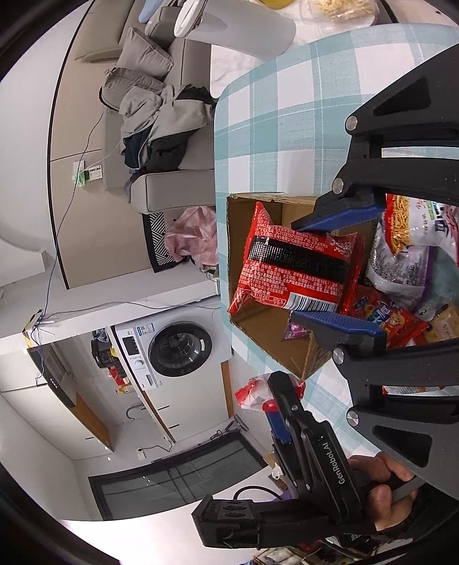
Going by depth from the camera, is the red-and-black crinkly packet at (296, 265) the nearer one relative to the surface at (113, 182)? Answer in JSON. {"estimate": true}
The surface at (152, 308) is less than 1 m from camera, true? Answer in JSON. {"estimate": false}
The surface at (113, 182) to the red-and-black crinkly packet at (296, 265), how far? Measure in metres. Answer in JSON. {"estimate_m": 2.34}
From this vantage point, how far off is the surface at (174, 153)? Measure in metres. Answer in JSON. {"estimate_m": 0.98}
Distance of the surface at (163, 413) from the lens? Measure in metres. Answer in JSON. {"estimate_m": 2.08}
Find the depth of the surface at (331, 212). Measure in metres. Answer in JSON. {"estimate_m": 0.08}
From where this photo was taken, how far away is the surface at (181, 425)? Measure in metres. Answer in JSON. {"estimate_m": 2.32}
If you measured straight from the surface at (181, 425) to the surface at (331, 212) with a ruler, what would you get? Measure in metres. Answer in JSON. {"estimate_m": 3.20}
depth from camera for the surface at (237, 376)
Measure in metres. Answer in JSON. {"estimate_m": 2.35}
